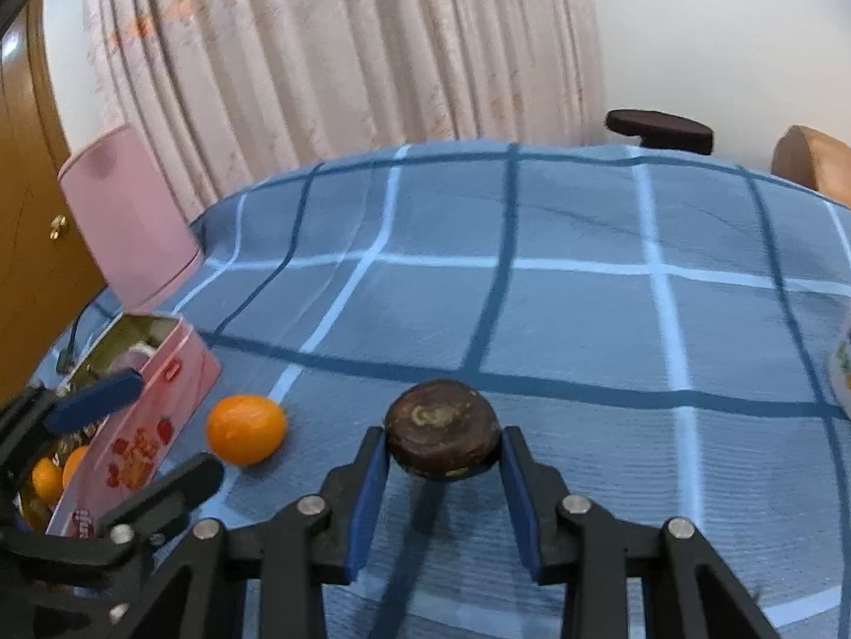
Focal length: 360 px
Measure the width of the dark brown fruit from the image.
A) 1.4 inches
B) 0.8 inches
A
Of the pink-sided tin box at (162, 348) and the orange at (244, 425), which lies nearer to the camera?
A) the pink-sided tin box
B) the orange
B
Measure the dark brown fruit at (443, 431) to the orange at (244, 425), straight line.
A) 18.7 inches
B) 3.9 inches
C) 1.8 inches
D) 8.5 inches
B
